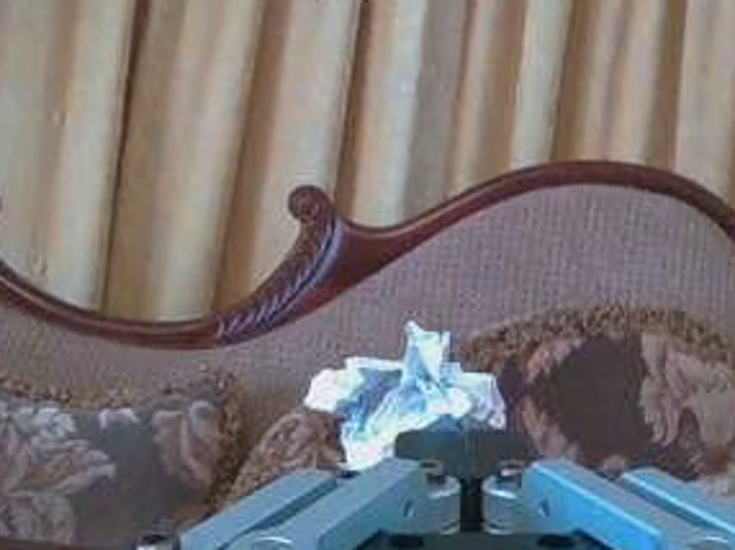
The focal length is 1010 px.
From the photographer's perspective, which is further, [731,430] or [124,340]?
[124,340]

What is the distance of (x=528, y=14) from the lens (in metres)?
2.17

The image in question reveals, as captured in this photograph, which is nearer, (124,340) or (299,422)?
(299,422)

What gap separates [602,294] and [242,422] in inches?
23.38

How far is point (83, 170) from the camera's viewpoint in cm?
221.7

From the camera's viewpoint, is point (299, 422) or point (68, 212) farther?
point (68, 212)

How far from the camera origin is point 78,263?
2.21m

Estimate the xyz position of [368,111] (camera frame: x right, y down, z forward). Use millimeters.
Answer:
(4, -356, 2172)

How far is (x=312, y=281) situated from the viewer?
170.5 cm

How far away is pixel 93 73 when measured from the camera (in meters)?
2.20

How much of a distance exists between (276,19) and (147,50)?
290 millimetres

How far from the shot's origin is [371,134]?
2174mm

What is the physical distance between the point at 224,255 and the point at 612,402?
3.585 feet

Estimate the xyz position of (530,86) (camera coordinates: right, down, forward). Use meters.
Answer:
(0.360, -0.417, 2.183)

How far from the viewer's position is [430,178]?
85.81 inches

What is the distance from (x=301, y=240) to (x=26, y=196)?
0.87 metres

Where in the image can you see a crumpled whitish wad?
(407, 386)

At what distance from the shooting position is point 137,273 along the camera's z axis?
2270 millimetres
